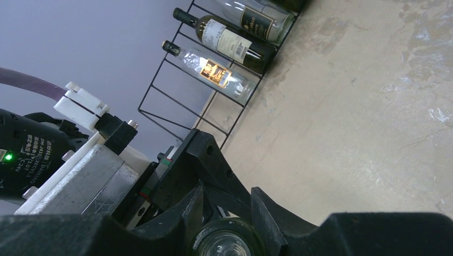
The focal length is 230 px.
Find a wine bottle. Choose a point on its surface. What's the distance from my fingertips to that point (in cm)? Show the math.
Where the fingertips would meet: pixel (226, 188), depth ≈ 14.6 cm
Wine bottle: pixel (228, 40), depth ≈ 56.3 cm
Ahead = object depth - fingertip depth = 56.3 - 14.6 = 41.7 cm
Right of the fingertips ≈ -0.2 cm
Down from the fingertips ≈ -25.7 cm
Total distance = sqrt(ahead^2 + right^2 + down^2) = sqrt(41.7^2 + (-0.2)^2 + (-25.7)^2) = 49.0 cm
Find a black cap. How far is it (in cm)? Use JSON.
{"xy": [181, 15], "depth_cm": 61.3}
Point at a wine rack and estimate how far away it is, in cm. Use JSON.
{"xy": [151, 116], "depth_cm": 82.4}
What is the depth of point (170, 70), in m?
0.78
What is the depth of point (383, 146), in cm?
33.1
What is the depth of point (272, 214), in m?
0.09
